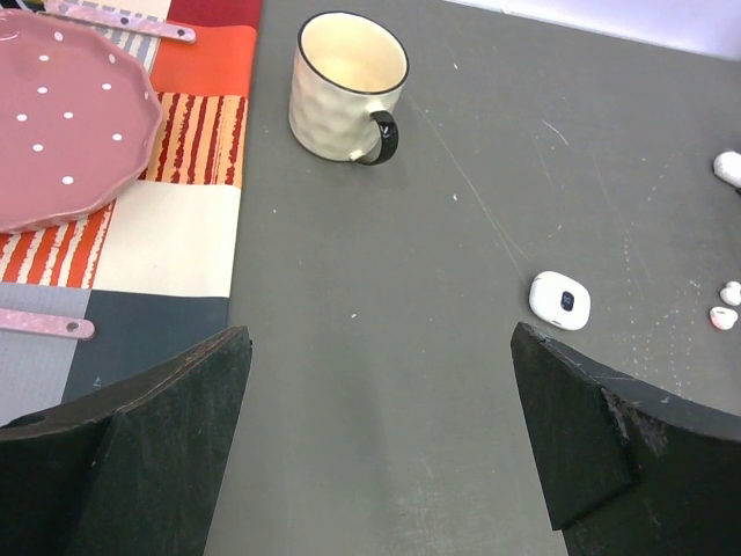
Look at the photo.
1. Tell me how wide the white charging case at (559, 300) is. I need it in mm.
Just about 54 mm.
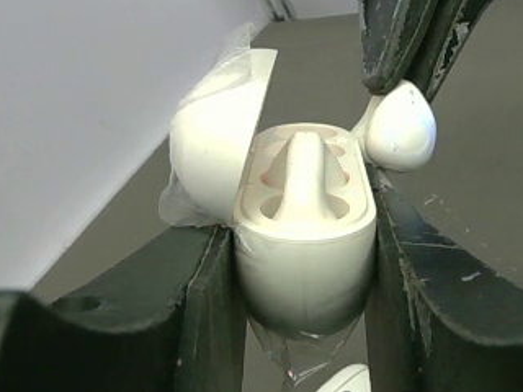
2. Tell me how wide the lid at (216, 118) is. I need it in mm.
Just about 14 mm.
